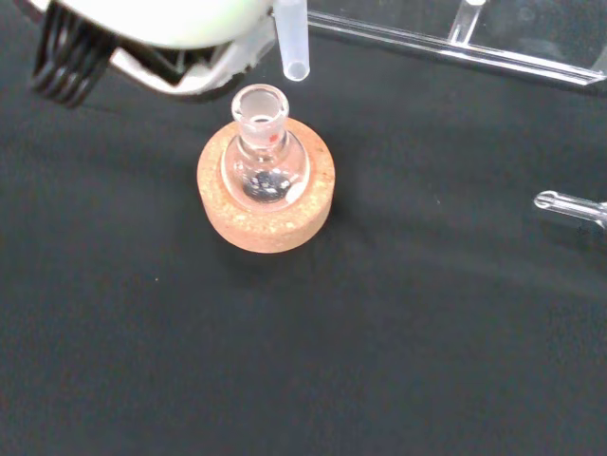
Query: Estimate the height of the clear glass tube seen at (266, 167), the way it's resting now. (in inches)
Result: 3.7
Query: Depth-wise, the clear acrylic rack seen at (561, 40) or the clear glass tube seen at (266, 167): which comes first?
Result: clear glass tube
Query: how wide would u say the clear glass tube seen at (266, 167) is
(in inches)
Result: 1.7
